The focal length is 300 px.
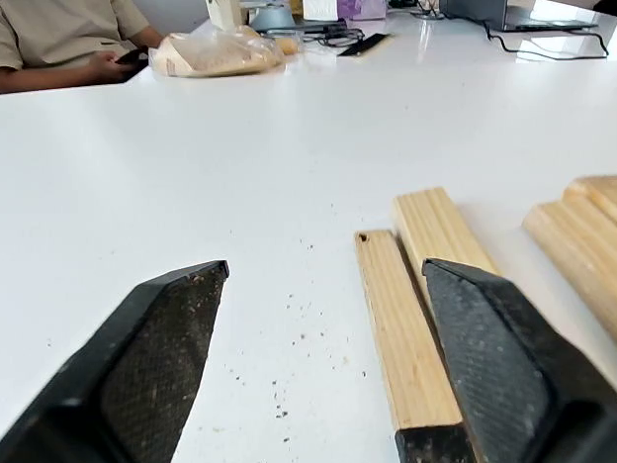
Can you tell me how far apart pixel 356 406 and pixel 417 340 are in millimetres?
39

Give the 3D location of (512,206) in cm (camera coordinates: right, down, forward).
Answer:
(14.3, -1.8, 20.9)

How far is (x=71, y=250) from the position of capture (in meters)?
0.201

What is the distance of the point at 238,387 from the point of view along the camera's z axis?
0.127m

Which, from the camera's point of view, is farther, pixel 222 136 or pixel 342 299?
pixel 222 136

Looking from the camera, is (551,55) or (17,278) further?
(551,55)

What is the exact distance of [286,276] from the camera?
0.571ft

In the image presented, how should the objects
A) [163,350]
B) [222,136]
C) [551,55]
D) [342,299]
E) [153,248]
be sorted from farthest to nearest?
[551,55]
[222,136]
[153,248]
[342,299]
[163,350]

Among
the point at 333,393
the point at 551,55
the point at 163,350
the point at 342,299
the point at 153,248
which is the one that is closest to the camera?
the point at 163,350

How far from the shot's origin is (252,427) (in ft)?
0.378

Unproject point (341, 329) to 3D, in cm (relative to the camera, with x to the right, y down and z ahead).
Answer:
(1.6, 4.9, 14.5)

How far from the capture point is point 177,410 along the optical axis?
2.65 inches

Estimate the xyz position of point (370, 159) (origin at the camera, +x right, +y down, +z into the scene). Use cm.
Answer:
(5.5, -6.3, 26.9)

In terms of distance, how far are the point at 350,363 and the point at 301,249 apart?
79 mm

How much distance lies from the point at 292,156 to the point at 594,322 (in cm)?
23.9

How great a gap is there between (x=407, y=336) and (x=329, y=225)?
0.311ft

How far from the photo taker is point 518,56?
0.497 m

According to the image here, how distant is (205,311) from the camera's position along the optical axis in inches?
3.33

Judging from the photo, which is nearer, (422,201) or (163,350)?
(163,350)

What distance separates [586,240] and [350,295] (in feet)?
0.428

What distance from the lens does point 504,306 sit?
60 millimetres

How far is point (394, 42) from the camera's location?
24.42 inches

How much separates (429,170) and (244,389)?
0.214 metres
